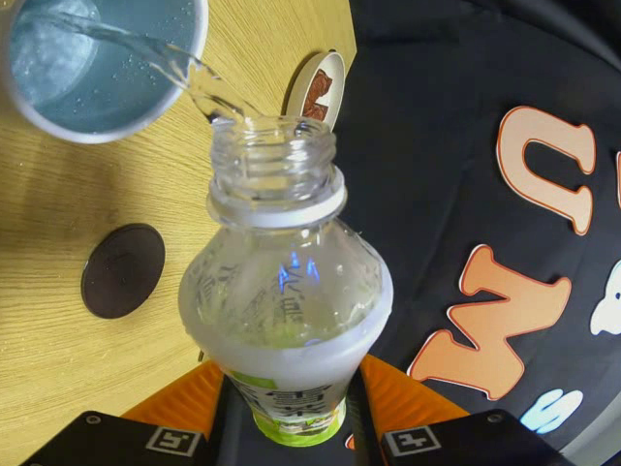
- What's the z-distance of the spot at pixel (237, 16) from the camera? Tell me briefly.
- I'd say 24.1 cm.
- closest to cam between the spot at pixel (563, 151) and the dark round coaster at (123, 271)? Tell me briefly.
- The dark round coaster at (123, 271).
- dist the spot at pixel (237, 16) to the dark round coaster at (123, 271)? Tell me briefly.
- Approximately 30.8 cm.
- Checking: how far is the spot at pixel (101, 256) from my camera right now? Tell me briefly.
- Maybe 22.4 cm.
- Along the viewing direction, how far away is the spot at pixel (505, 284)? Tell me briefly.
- About 60.0 cm.
